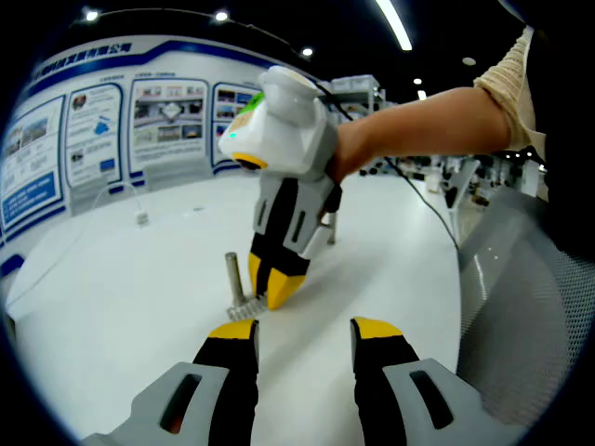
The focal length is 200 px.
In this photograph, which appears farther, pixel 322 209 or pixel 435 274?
pixel 435 274

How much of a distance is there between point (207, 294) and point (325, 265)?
15.8 centimetres

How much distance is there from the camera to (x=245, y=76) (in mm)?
1942

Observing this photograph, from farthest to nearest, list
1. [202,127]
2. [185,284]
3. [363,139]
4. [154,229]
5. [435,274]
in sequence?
[202,127], [154,229], [435,274], [185,284], [363,139]

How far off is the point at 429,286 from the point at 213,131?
2.399 metres

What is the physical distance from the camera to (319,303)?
0.197 m

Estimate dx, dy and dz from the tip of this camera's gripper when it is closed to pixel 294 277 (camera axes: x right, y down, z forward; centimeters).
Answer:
(-0.9, -1.6, 5.2)

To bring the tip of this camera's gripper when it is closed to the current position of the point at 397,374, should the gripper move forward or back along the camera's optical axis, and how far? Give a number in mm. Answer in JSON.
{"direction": "back", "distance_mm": 67}

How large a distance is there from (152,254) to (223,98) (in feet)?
7.728

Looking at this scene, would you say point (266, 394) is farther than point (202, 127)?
No

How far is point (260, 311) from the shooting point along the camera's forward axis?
0.181 m

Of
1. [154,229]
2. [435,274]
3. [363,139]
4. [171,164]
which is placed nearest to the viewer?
[363,139]

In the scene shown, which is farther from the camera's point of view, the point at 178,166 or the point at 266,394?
the point at 178,166

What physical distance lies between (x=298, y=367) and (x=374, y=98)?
109.50 inches

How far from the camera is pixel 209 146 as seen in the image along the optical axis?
1.958 meters

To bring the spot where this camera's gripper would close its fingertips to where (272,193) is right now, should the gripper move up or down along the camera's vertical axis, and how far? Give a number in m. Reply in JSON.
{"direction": "up", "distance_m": 0.091}

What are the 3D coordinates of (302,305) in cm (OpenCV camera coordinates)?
(0.2, 8.0, 19.3)

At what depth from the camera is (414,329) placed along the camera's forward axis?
15.2cm

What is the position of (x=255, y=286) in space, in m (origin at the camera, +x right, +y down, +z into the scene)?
(-0.046, 0.060, 0.192)

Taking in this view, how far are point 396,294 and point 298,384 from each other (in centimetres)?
15.3

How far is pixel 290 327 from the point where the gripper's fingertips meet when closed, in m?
0.061

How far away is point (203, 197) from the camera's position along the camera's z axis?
639 mm

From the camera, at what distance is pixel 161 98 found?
130.4cm

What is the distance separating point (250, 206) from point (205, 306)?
1.236 feet

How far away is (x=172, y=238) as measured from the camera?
0.323 metres

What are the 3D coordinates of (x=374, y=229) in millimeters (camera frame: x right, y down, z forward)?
(153, 4, 390)

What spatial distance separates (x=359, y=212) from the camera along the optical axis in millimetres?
504
